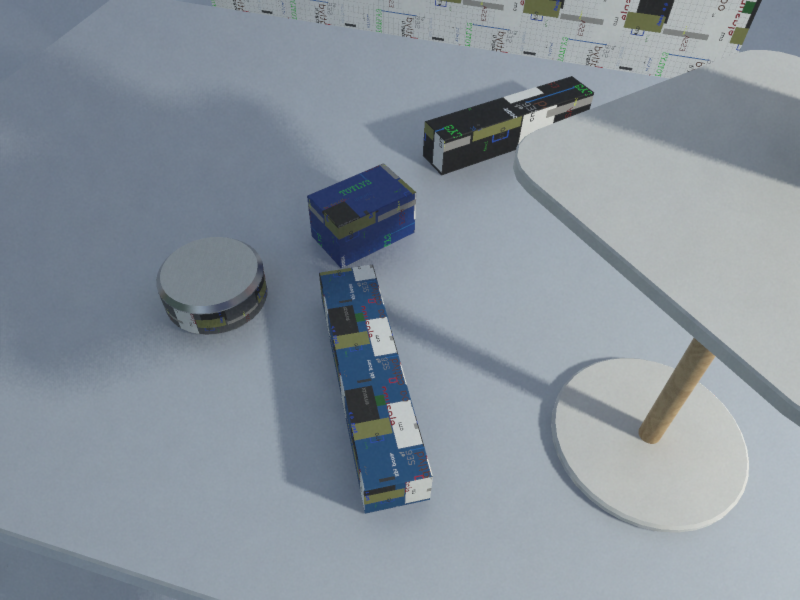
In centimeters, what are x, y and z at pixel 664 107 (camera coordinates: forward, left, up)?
(33.0, -13.6, 9.9)

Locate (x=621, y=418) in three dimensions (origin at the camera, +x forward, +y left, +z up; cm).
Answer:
(46.6, -16.1, -8.6)

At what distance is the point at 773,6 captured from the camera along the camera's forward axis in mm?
2469

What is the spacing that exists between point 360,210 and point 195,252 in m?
0.14

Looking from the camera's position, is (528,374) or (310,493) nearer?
(310,493)

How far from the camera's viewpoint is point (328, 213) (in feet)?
1.78

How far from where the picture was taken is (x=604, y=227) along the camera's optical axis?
26.9cm

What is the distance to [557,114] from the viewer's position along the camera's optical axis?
0.68 meters

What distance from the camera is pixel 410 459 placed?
0.41 metres

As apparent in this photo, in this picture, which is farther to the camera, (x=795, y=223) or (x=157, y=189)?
(x=157, y=189)

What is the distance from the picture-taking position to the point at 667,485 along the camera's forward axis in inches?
17.03

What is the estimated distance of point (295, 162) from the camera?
2.192 ft

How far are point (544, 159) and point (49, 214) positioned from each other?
0.51 meters

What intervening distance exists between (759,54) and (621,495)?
0.28m

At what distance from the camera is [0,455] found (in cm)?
44.6

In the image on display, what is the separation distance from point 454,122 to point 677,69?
1.906 ft

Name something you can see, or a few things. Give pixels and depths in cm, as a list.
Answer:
- can (212, 285): 50.7 cm

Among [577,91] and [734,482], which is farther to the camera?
[577,91]
